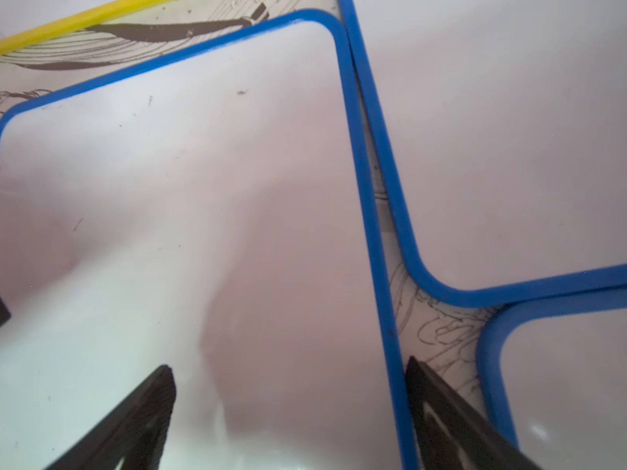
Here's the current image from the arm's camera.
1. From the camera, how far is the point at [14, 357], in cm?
About 12.7 centimeters.
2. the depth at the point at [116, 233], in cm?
About 12.8 centimeters.
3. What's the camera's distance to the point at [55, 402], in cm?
About 12.1 centimeters.
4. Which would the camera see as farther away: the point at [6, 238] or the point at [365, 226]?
The point at [6, 238].
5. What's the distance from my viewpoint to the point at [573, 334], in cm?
About 9.8 centimeters.
